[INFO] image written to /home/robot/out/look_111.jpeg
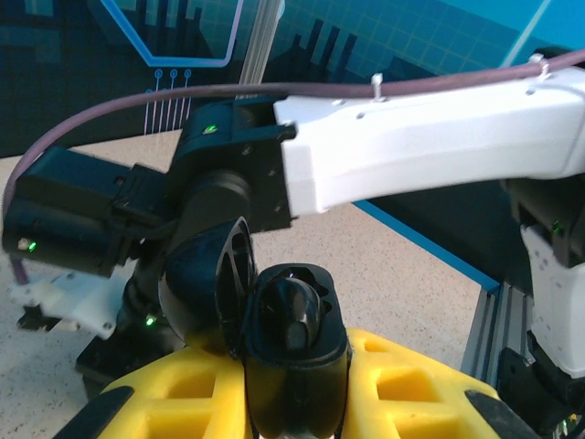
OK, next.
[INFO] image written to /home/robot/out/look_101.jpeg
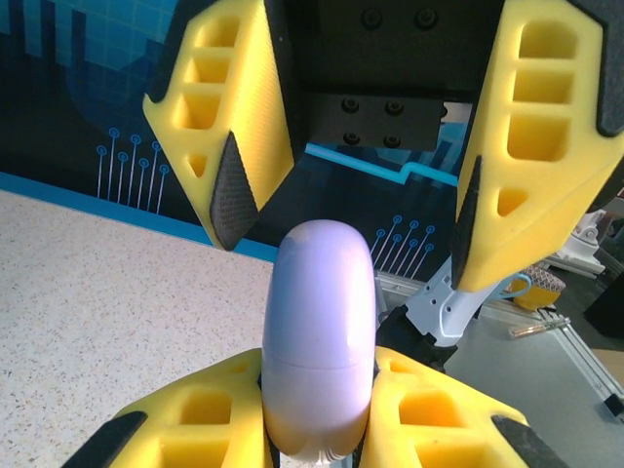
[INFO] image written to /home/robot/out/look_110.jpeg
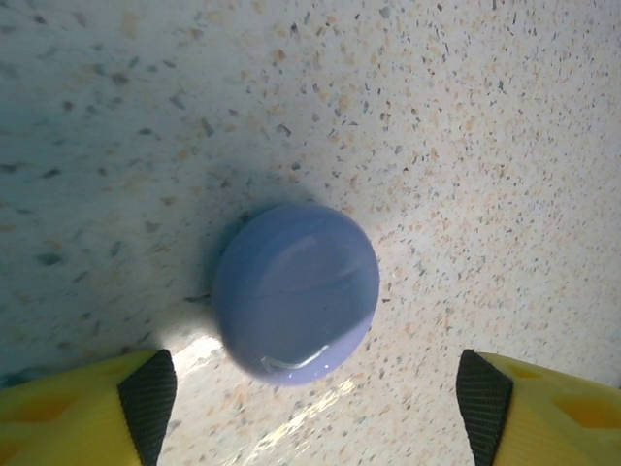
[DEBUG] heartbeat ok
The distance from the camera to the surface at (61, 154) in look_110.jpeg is 76 millimetres.
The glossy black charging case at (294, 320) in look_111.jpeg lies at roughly 64 millimetres from the camera.
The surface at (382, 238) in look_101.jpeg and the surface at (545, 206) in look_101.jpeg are 700 millimetres apart.
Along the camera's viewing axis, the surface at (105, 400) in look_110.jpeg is 65 millimetres out.
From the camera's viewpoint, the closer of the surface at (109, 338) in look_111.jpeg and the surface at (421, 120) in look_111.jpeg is the surface at (421, 120) in look_111.jpeg.
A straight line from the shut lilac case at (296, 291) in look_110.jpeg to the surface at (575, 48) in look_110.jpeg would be 204 millimetres long.
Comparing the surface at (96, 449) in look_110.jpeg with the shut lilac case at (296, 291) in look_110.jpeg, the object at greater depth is the shut lilac case at (296, 291) in look_110.jpeg.
